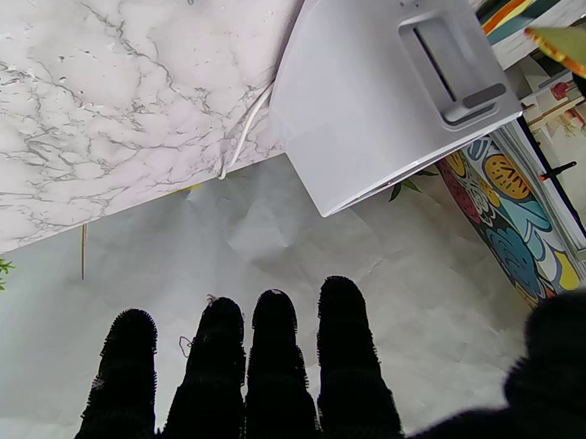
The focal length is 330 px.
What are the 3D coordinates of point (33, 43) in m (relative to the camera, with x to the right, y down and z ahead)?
(-0.160, -0.109, 0.194)

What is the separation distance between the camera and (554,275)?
117.3 cm

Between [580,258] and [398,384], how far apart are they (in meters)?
0.864

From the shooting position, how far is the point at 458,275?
3.433ft

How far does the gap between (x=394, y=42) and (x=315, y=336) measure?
2.569 ft

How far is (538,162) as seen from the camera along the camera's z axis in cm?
125.5

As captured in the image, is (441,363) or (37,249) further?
(441,363)

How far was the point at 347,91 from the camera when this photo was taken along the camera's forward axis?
267 millimetres

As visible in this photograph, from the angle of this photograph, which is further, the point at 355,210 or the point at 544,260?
the point at 544,260

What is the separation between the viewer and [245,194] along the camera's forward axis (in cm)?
100.4

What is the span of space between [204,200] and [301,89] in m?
0.679

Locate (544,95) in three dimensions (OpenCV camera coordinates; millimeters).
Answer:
(1644, -816, 2304)

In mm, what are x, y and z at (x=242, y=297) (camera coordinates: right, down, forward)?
(-141, 215, 905)

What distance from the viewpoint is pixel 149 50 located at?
25.0cm

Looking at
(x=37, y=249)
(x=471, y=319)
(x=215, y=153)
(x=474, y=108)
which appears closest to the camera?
(x=474, y=108)

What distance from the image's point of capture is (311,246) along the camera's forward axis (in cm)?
100.6

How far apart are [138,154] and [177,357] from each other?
53.6cm

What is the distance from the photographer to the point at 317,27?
0.264 m

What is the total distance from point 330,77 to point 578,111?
2.947m

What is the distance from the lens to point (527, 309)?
42.73 inches

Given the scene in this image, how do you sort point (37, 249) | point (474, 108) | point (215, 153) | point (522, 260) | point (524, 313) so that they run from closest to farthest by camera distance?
1. point (474, 108)
2. point (215, 153)
3. point (37, 249)
4. point (524, 313)
5. point (522, 260)

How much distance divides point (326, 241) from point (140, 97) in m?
0.780

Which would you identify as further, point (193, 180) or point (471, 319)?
point (471, 319)
